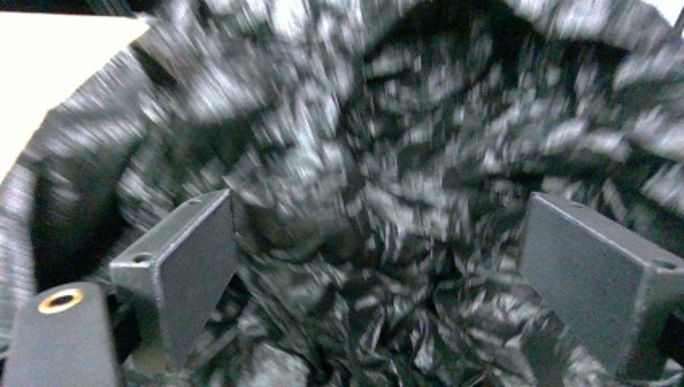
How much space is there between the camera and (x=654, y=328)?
0.205 ft

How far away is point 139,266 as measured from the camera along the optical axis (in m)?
0.061

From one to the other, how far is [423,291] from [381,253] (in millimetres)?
20

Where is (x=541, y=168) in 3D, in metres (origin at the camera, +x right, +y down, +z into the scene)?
(0.079, -0.010, 0.137)

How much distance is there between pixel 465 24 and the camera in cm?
17.7

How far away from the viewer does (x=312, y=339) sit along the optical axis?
0.114 m

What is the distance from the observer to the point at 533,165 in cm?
13.8

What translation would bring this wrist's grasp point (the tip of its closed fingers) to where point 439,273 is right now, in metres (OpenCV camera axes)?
(0.026, 0.022, 0.013)

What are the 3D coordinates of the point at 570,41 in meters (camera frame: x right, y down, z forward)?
(0.089, -0.059, 0.135)

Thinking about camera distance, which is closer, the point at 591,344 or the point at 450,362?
the point at 591,344

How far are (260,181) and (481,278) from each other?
8.9 cm

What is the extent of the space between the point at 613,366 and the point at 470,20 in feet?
0.526

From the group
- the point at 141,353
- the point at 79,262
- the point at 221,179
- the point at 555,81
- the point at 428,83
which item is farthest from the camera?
the point at 428,83

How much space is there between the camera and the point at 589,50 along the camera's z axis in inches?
5.33

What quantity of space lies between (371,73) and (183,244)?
0.491 ft

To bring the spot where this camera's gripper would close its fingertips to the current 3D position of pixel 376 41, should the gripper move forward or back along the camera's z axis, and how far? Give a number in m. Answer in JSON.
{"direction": "forward", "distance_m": 0.059}

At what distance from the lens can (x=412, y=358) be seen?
0.379 feet

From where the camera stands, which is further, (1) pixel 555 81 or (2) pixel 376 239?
(1) pixel 555 81

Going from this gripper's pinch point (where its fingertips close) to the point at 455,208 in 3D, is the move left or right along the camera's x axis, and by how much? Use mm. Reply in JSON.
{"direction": "right", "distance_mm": 34}

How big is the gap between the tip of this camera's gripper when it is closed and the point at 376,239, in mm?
9

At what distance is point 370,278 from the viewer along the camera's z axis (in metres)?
0.112

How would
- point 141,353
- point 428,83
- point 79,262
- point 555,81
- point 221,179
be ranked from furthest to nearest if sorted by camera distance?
point 428,83
point 555,81
point 79,262
point 221,179
point 141,353

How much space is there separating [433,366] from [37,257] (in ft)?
0.446

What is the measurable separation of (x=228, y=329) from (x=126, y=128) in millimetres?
88

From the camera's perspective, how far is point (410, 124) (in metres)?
0.193

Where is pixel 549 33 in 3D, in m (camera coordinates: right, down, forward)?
(0.080, -0.062, 0.134)

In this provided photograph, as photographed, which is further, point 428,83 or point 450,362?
point 428,83
